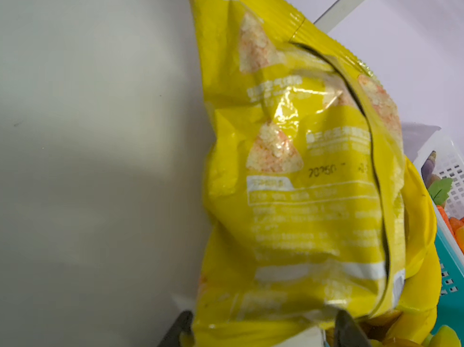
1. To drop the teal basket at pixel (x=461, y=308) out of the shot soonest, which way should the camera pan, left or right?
left
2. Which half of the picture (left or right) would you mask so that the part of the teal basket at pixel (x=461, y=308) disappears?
right
